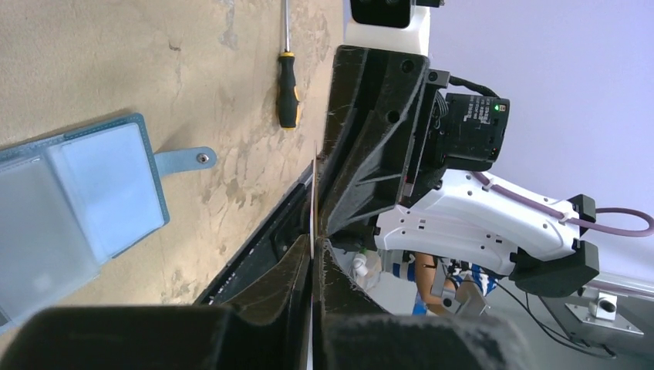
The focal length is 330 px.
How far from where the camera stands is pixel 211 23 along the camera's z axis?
32.2 cm

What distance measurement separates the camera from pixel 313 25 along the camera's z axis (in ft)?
1.727

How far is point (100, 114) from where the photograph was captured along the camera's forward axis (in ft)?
0.777

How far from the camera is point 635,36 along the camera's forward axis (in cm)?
50.4

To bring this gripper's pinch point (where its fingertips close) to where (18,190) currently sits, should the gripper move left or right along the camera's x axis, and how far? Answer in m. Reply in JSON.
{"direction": "left", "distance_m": 0.173}

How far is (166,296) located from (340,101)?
26.7 centimetres

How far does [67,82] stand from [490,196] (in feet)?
1.262

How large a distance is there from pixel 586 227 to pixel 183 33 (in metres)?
0.471

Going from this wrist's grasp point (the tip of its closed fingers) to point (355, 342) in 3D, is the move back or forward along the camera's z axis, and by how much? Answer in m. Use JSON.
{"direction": "back", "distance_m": 0.117}

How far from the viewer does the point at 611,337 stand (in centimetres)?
61.0

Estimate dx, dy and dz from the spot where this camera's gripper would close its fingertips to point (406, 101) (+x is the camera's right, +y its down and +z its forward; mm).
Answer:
(52, -76, 48)

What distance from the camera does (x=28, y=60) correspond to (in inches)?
7.59

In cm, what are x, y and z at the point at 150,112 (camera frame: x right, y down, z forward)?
(-15.2, -6.4, 27.6)

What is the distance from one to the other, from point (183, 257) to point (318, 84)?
1.227 ft

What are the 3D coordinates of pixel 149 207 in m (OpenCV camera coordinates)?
(-0.154, 0.017, 0.277)

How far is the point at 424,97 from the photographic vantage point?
0.227 meters

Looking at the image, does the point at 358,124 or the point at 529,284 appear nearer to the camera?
the point at 358,124

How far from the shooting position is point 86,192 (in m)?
0.227

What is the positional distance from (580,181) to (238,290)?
0.667m

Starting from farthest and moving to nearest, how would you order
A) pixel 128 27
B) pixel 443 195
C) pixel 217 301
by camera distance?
pixel 217 301, pixel 443 195, pixel 128 27

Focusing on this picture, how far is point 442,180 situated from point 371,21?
190 mm

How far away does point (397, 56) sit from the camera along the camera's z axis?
0.202 metres

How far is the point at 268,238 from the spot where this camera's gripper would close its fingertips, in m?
0.370

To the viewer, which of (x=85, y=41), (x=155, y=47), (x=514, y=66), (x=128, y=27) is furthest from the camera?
(x=514, y=66)

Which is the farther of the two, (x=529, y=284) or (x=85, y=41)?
(x=529, y=284)

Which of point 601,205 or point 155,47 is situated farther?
point 601,205

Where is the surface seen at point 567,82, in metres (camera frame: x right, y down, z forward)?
(0.408, -0.184, 0.569)
